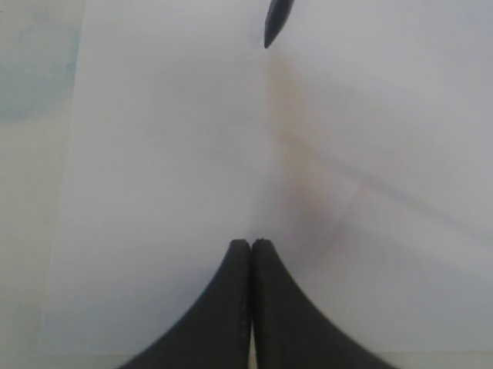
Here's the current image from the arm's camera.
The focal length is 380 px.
How far from the tips of my gripper is the white paper at [336, 144]? The gap is 0.062 m.
